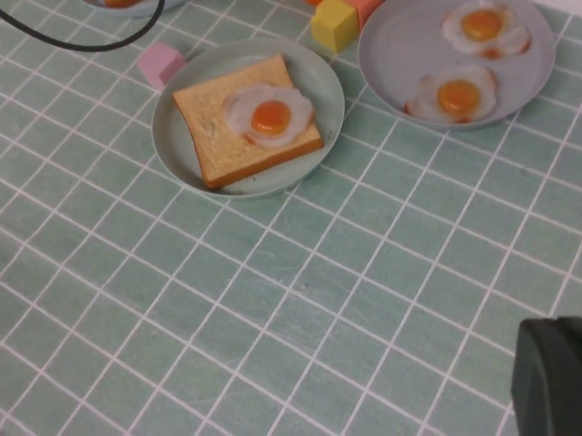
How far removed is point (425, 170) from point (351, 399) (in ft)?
0.70

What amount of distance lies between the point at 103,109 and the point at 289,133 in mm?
215

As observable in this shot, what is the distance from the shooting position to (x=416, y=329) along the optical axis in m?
0.43

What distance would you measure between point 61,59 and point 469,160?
46.4 cm

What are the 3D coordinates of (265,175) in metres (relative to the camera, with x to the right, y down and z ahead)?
(-0.024, -0.040, 0.522)

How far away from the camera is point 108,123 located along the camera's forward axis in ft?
1.93

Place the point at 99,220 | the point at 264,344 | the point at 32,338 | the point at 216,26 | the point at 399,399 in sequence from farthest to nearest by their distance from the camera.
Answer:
1. the point at 216,26
2. the point at 99,220
3. the point at 32,338
4. the point at 264,344
5. the point at 399,399

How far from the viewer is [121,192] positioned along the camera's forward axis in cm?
54.5

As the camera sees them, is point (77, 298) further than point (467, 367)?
Yes

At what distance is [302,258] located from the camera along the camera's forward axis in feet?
1.57

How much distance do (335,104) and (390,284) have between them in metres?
0.19

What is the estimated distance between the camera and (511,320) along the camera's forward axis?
419 mm

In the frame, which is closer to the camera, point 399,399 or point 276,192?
point 399,399

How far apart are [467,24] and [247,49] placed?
22.8 centimetres

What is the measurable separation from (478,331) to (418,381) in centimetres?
6.2

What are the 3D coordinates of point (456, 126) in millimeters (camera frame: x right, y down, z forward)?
(150, -83, 492)

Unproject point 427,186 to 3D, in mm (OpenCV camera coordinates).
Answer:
(123, -28, 488)

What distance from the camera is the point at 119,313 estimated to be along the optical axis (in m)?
0.49

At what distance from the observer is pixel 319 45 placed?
23.10 inches

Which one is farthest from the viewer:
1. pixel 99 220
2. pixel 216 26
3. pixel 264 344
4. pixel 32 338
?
pixel 216 26

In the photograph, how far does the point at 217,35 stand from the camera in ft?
2.04

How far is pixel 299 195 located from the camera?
508 mm

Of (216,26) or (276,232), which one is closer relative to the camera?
(276,232)
